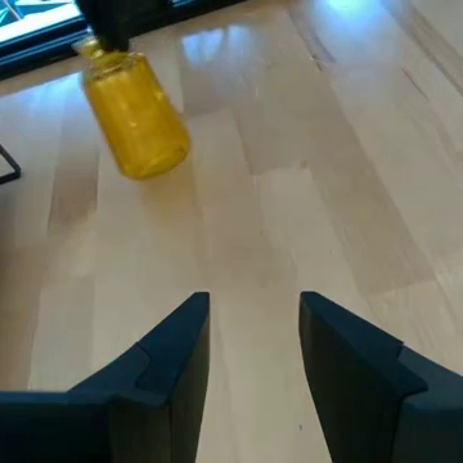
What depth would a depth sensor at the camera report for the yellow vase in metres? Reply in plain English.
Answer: It's 0.304 m away.
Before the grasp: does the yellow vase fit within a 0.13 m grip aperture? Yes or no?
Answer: yes
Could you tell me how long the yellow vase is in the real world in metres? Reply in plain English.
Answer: Roughly 0.092 m at its longest.
